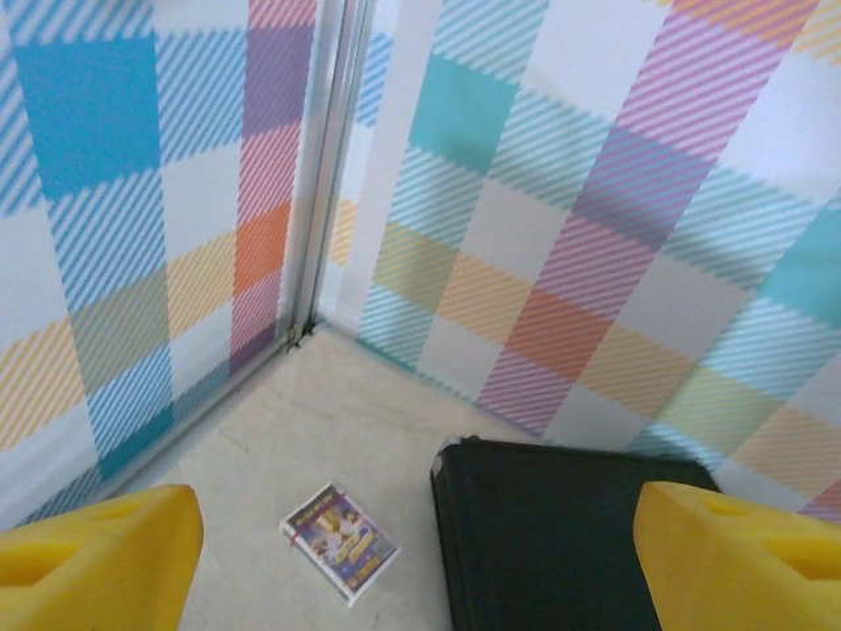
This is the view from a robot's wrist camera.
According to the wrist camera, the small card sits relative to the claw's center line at 0.285 m down.
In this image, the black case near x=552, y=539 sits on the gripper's right.
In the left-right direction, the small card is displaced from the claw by 0.062 m to the left.
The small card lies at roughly 0.430 m from the camera.
